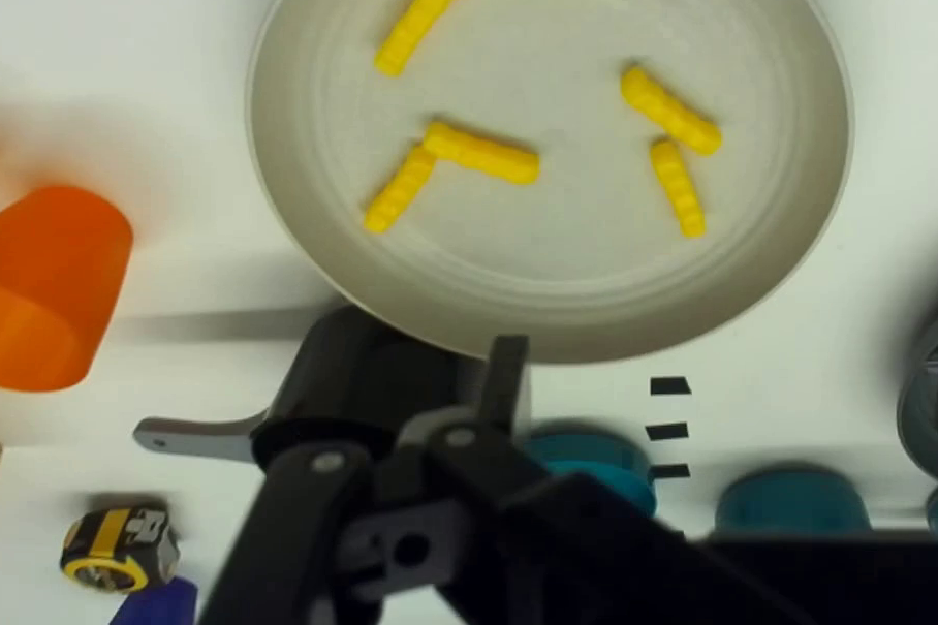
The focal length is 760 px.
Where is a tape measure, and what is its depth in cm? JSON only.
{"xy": [122, 547], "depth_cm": 54.2}
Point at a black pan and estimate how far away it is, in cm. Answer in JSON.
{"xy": [352, 374], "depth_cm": 37.9}
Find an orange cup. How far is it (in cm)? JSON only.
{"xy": [32, 287], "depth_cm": 32.3}
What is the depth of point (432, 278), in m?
0.39
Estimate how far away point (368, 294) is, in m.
0.38
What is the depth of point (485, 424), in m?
0.12
